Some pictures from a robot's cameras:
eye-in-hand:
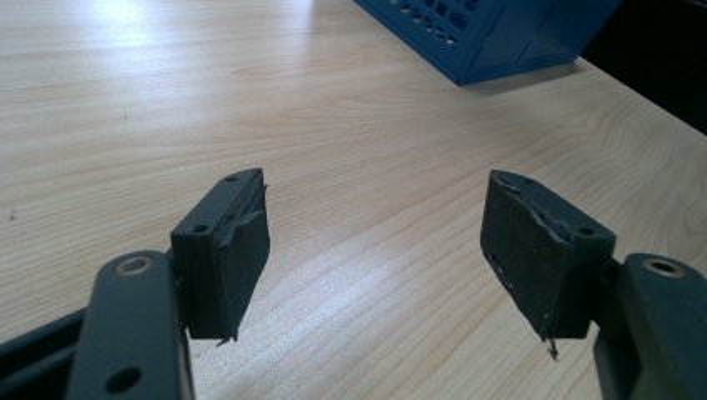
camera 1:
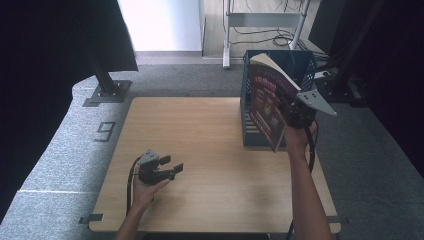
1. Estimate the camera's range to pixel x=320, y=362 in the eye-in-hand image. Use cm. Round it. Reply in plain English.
The camera depth at pixel x=320, y=362 in the eye-in-hand image is 15 centimetres.
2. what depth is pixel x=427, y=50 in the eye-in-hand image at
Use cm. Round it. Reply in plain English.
Seen from the camera, pixel x=427, y=50 in the eye-in-hand image lies at a depth of 36 centimetres.
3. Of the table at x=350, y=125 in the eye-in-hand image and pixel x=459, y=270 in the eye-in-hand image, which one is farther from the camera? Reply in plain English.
Between pixel x=459, y=270 in the eye-in-hand image and the table at x=350, y=125 in the eye-in-hand image, the greater distance from the camera belongs to the table at x=350, y=125 in the eye-in-hand image.
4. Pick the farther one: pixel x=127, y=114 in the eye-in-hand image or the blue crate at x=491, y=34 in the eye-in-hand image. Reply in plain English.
Of pixel x=127, y=114 in the eye-in-hand image and the blue crate at x=491, y=34 in the eye-in-hand image, the more distant from the viewpoint is the blue crate at x=491, y=34 in the eye-in-hand image.
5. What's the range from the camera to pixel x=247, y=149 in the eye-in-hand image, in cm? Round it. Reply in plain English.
Looking through the camera, pixel x=247, y=149 in the eye-in-hand image is about 22 centimetres away.
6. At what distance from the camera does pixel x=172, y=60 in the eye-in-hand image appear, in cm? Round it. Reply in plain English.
Seen from the camera, pixel x=172, y=60 in the eye-in-hand image lies at a depth of 26 centimetres.
